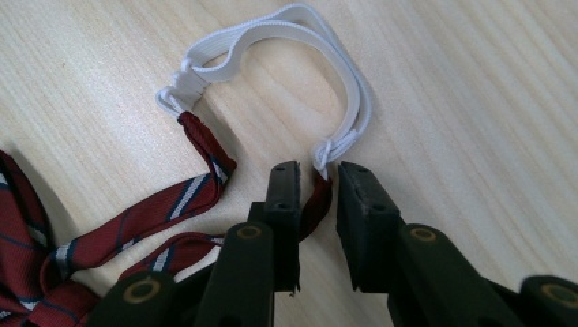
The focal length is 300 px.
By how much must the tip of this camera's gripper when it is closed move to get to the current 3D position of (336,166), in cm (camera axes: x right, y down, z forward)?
(1.0, -0.5, 0.5)

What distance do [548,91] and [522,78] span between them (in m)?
0.011

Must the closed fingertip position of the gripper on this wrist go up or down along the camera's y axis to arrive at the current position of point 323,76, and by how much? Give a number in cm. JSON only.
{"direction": "up", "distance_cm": 4.0}

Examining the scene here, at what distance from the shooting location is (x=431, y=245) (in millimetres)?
64

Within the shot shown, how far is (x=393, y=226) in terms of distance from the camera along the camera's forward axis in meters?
0.071

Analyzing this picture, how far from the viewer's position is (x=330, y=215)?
0.377 feet

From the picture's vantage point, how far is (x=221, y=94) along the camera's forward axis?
0.382ft

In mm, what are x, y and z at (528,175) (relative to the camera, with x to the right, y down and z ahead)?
(94, 5, 115)

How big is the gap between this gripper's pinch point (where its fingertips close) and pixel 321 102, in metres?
0.030

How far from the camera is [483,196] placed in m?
0.116

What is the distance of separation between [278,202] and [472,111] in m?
0.089

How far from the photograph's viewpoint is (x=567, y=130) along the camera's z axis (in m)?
0.113

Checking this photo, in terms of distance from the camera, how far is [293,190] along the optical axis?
8.0 cm

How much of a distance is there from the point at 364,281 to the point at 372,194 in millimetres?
22

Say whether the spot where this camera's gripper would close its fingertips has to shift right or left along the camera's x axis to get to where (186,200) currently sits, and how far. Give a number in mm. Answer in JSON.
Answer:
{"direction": "left", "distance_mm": 49}

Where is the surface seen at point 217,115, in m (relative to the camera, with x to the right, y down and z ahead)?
(-0.028, -0.019, 0.117)

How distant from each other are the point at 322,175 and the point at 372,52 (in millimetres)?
51

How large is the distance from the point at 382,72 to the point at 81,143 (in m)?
0.123

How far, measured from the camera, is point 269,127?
11.6 cm

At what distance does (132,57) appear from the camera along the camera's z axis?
0.117 m

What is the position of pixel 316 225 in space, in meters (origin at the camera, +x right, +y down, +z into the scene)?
(0.011, 0.024, 0.113)

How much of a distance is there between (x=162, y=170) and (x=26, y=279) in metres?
0.061
